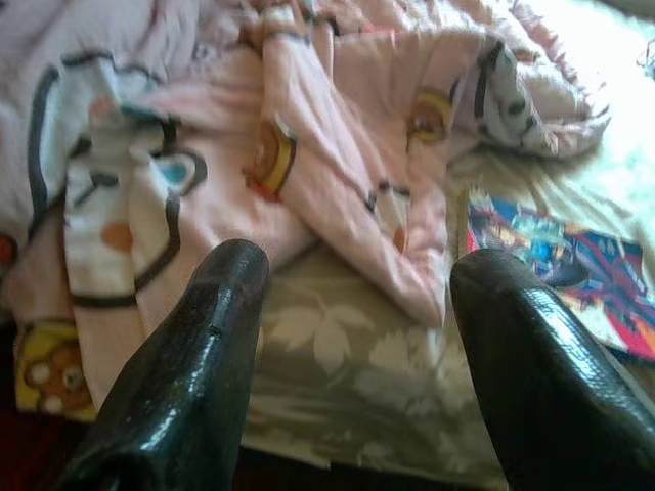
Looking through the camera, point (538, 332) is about 2.5 in away.
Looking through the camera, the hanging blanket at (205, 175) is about 13.4 in away.
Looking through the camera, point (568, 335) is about 2.5 in away.
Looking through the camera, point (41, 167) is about 11.9 in away.
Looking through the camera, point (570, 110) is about 23.0 in away.
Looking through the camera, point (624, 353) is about 15.1 in away.
